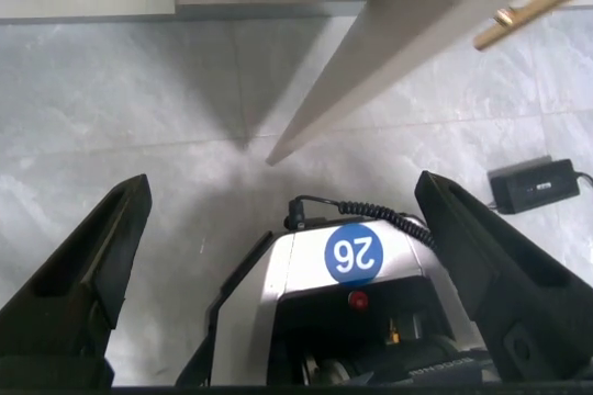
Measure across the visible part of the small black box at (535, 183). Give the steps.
True size ≈ 21.9 cm
Opposite edges: (492, 195), (577, 172)
Apparent size = sqrt((577 - 492)^2 + (195 - 172)^2) = 88 px
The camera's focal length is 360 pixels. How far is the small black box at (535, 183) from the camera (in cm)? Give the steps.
Depth = focal length * true size / apparent size = 360 * 21.9 / 88 = 89.6 cm
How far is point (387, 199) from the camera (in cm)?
82.8
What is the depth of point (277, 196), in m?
0.773
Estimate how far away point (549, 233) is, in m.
0.893
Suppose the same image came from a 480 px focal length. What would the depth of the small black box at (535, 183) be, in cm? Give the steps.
Depth = focal length * true size / apparent size = 480 * 21.9 / 88 = 119.5 cm
